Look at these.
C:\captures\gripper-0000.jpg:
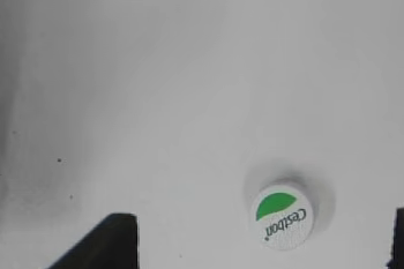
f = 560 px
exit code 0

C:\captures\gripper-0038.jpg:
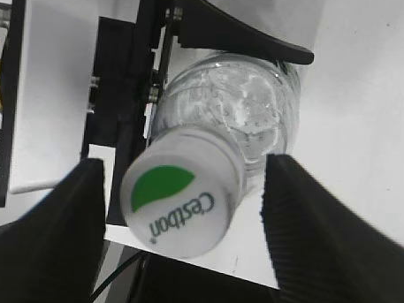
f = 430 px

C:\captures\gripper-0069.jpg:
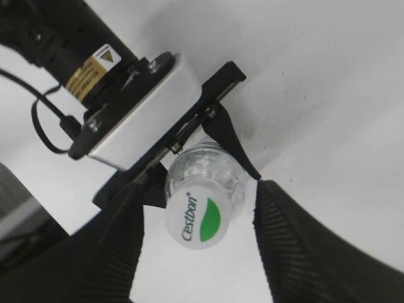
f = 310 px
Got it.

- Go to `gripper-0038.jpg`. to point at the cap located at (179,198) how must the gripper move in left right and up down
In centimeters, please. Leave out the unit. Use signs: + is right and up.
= [-0.2, -0.4]
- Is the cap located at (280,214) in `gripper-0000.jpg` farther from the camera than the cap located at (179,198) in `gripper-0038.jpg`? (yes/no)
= Yes.
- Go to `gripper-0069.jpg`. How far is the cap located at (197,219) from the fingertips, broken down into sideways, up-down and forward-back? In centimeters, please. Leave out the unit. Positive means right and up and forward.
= [-0.1, -3.2, 3.1]
